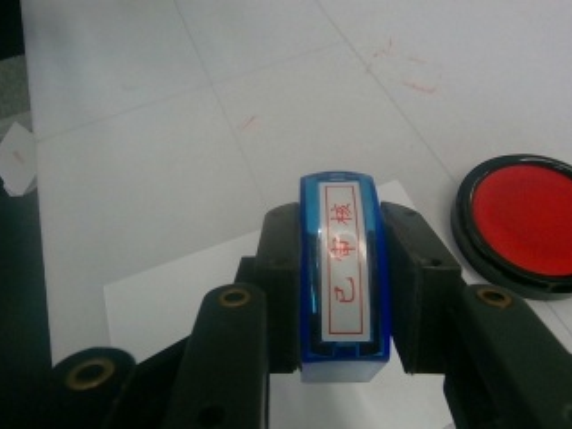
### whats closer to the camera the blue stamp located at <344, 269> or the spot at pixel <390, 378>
the blue stamp located at <344, 269>

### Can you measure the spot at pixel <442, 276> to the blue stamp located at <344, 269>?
approx. 2.0 cm

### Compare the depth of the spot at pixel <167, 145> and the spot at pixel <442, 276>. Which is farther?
the spot at pixel <167, 145>

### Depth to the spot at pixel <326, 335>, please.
approx. 7.9 cm

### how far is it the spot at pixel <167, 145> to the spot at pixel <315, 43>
approx. 11.7 cm

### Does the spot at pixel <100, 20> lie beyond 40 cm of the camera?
no

